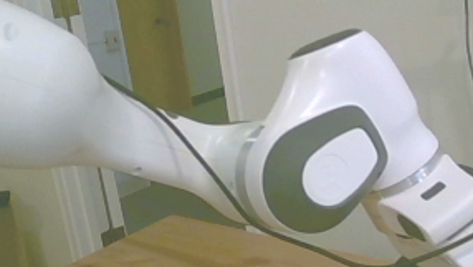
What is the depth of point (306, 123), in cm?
49.7
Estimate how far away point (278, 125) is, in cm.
50.5
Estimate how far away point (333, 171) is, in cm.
49.1
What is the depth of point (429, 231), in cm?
50.6
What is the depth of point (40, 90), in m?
0.400
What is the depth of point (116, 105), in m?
0.523
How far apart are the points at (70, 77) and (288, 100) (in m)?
0.174
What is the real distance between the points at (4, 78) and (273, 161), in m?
0.195
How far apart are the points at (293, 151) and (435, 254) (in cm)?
18.4
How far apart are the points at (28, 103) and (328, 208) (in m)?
0.223
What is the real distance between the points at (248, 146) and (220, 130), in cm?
7.9
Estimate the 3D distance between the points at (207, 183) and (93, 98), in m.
0.159
